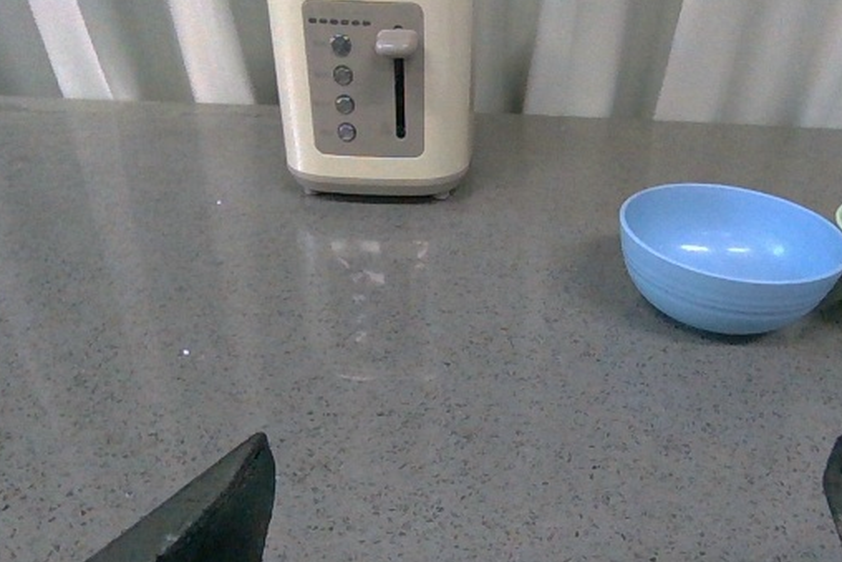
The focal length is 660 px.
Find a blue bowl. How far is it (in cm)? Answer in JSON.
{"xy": [735, 257], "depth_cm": 44.6}
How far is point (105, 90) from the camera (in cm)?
75.7
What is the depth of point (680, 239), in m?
0.45
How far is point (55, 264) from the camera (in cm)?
44.3
